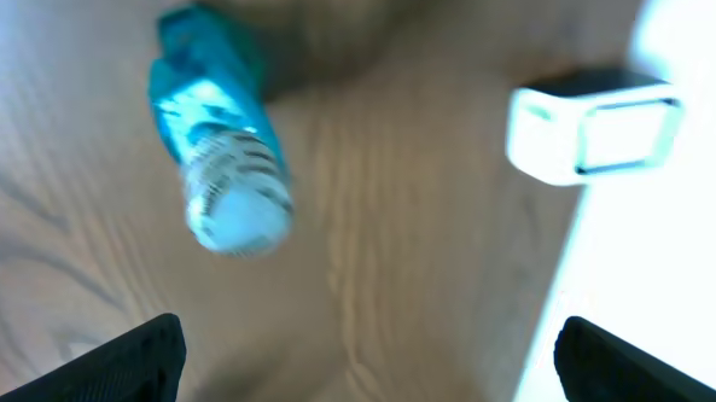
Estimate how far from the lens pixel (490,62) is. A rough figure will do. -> ~0.34 meters
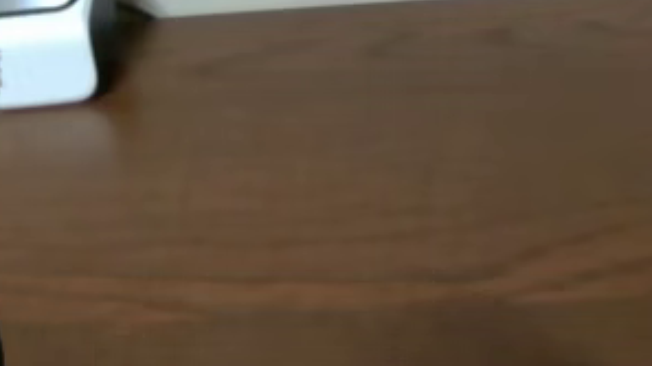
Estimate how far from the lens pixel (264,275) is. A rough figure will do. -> ~0.36 meters
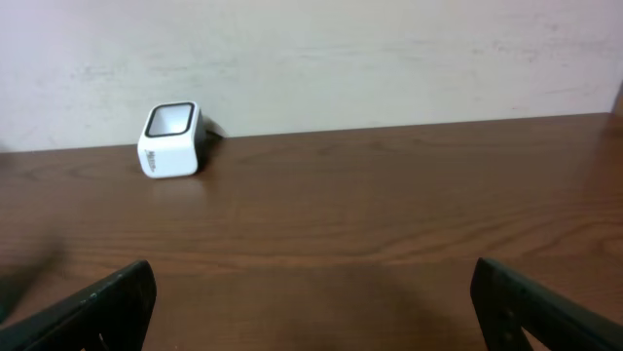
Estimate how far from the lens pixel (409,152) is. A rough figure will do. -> ~0.52 meters
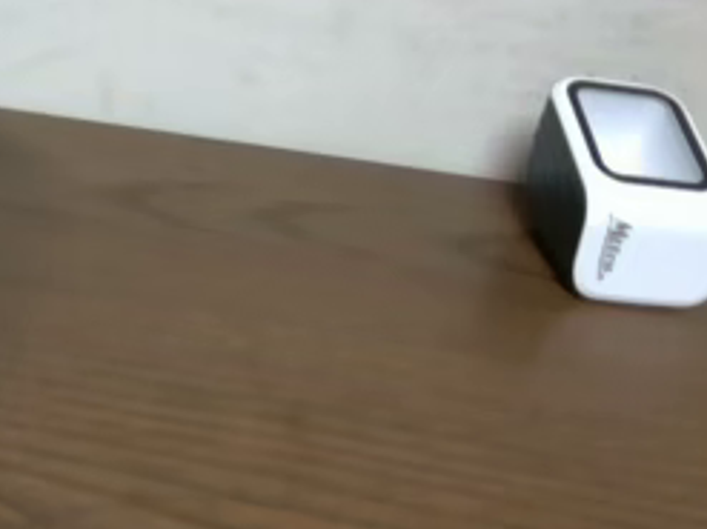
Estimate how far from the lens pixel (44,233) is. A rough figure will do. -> ~0.46 meters
